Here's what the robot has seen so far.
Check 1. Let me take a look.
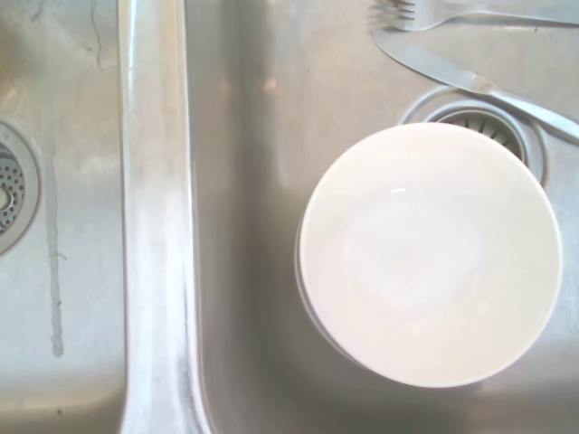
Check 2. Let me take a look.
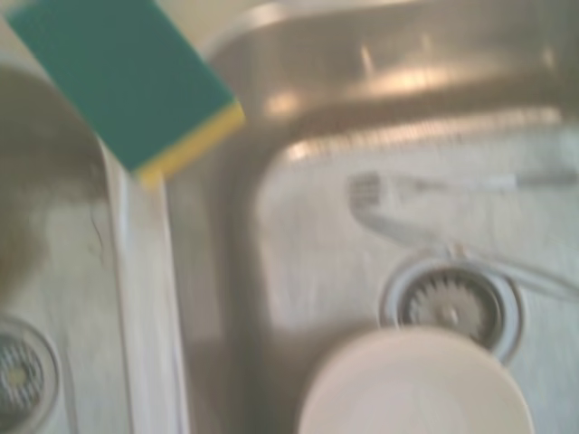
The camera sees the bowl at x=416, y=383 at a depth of 38.3 cm.
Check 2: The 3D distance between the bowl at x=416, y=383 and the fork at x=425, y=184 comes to 17.5 cm.
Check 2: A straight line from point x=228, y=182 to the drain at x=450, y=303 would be 21.6 cm long.
